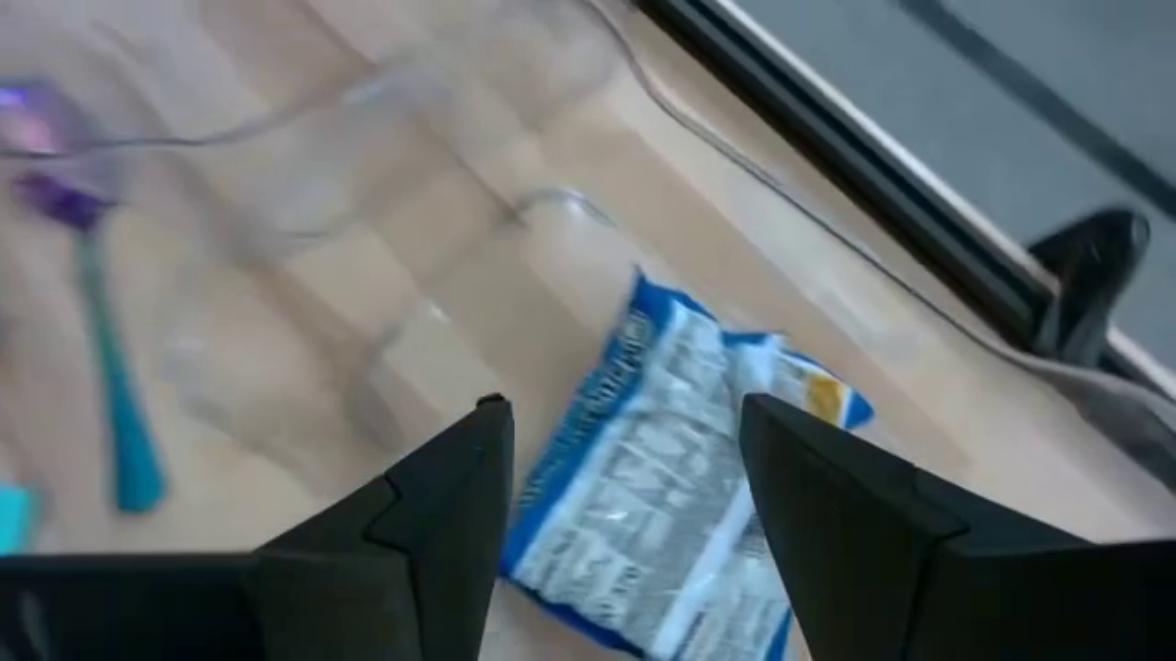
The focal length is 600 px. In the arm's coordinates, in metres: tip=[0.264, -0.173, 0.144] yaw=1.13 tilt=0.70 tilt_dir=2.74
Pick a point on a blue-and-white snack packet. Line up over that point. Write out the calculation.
Blue-and-white snack packet: pixel (689, 481)
Where the gripper would land: (624, 482)
Offset right in the image ≈ 0.023 m
Offset up in the image ≈ 0.000 m
Image right, in the arm's axes = (cos(yaw), sin(yaw)) = (cos(1.13), sin(1.13)) = (0.427, 0.904)
Image up, in the arm's axes = (-sin(yaw), cos(yaw)) = (-0.904, 0.427)
Move = offset right × image right + offset up × image up = 0.023 × (0.427, 0.904) + 0.000 × (-0.904, 0.427) = (0.010, 0.021) m
Goal = tip + move = (0.264, -0.173) + (0.010, 0.021) = (0.274, -0.152) m
Length of the move = √(0.010² + 0.021²) = 0.023 m
Already lined up (within 0.02 m)? 0.023 ≥ 0.02, so no
